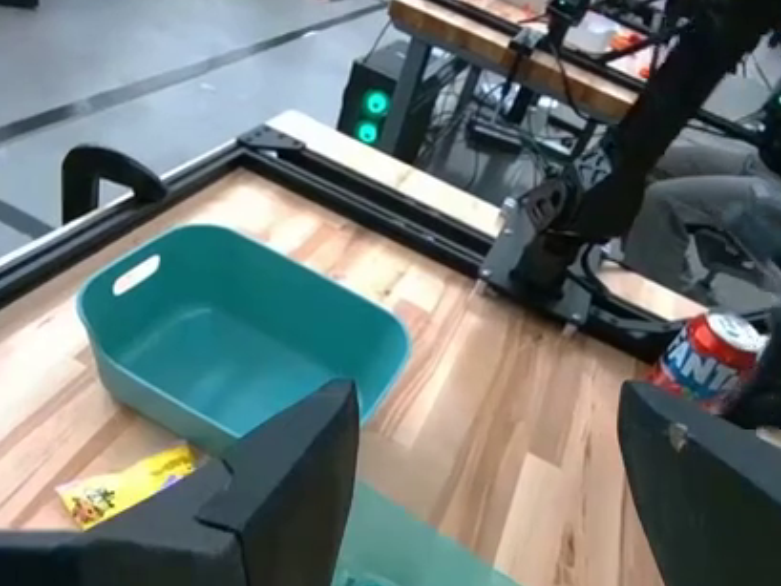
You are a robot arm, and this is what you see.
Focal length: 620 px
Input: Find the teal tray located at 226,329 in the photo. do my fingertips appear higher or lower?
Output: The fingertips are lower in the photo.
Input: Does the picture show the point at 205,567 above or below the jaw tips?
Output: In the picture, the point at 205,567 is below the jaw tips.
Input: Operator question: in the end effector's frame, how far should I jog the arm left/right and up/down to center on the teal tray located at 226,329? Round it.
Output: Go 19 cm to the left and 14 cm down.
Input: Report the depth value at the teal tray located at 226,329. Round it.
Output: 51 cm, roughly.
